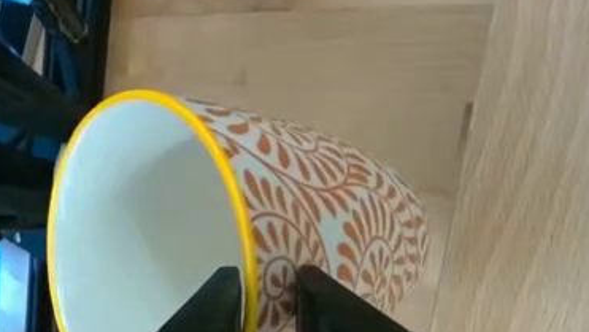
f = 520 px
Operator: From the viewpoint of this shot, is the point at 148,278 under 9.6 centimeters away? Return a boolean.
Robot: false
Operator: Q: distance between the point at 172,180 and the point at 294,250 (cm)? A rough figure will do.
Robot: 6 centimeters
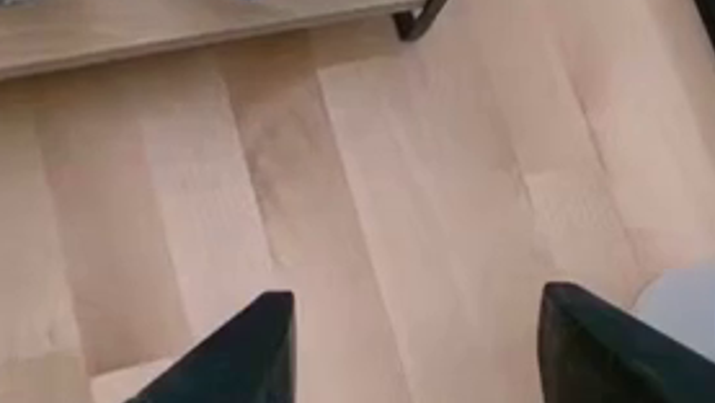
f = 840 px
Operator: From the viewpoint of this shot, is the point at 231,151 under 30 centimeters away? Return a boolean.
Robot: false
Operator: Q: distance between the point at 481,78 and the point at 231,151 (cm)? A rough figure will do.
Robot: 14 centimeters
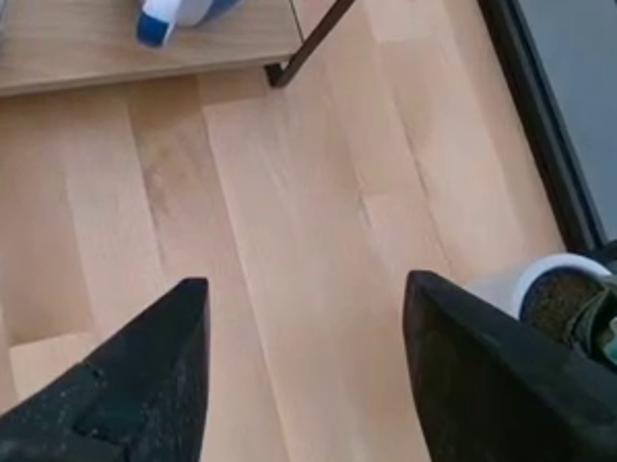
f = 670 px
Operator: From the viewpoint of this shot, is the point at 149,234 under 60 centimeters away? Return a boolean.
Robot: true
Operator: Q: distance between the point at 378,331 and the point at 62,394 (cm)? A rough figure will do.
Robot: 36 centimeters
